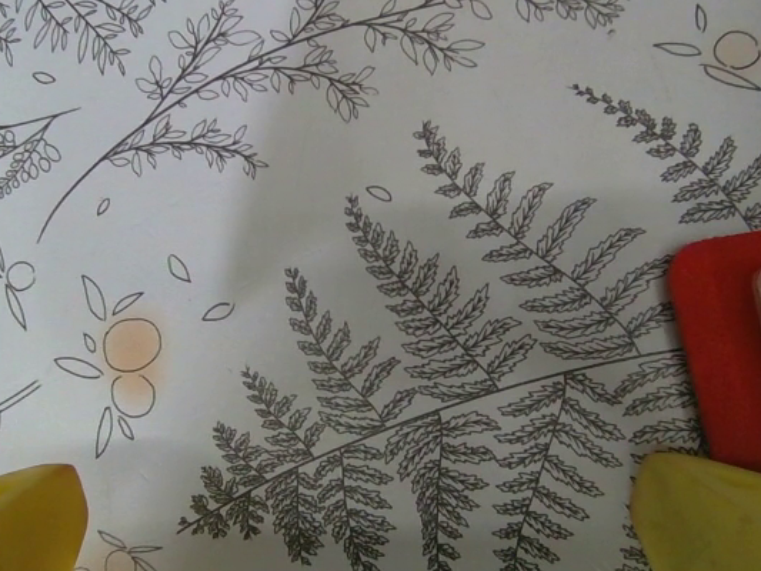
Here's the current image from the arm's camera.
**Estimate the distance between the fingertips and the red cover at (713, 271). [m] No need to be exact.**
About 0.07 m.

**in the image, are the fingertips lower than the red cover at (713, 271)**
Yes.

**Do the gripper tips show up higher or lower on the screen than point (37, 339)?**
Lower.

